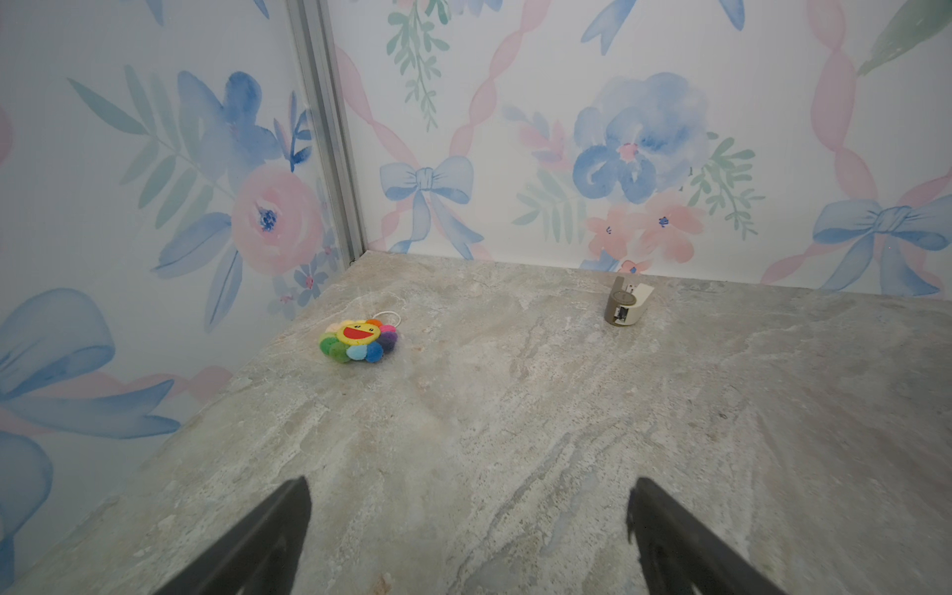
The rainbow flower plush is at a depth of 30.7 centimetres.
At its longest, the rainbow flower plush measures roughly 6.9 centimetres.
